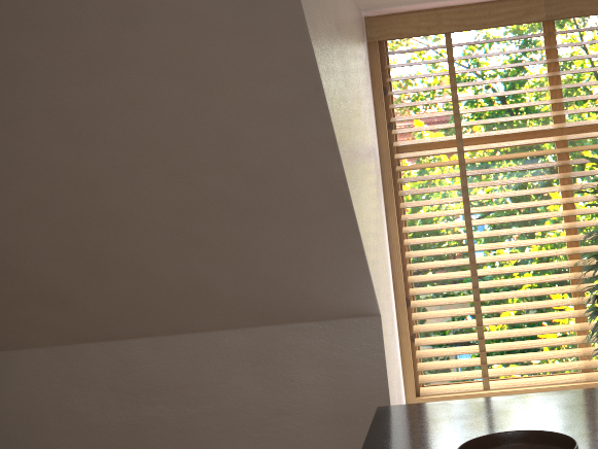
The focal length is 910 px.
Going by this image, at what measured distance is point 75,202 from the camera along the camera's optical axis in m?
2.60

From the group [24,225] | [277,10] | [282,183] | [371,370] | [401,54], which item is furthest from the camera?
[401,54]

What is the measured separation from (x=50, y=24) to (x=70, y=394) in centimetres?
155

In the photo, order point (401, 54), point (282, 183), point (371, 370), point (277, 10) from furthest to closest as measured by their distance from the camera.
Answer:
point (401, 54), point (371, 370), point (282, 183), point (277, 10)

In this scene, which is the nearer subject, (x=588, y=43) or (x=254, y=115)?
(x=254, y=115)

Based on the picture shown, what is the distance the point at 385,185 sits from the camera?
361cm

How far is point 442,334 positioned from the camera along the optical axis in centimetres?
367

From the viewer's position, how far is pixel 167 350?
316cm

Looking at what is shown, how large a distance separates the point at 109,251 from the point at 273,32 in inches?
39.6

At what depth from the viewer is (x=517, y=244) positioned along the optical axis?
3.49m

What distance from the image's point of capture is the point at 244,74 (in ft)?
7.20

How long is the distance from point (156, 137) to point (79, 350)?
3.69ft

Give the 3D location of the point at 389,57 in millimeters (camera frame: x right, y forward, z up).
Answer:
(367, 3659, 679)

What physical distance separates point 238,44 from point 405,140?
1645 mm

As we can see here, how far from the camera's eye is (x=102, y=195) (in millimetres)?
2574

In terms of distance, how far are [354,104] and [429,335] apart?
3.92 ft

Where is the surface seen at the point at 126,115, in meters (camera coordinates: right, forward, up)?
(-0.43, 2.32, 0.27)

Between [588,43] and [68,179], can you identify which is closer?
[68,179]

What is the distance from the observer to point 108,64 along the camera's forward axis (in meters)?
2.18

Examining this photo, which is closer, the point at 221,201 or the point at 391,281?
the point at 221,201

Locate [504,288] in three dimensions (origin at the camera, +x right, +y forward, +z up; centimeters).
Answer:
(82, 362, -26)

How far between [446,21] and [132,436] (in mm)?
1898

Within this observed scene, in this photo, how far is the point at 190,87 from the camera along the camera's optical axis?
2.23 m
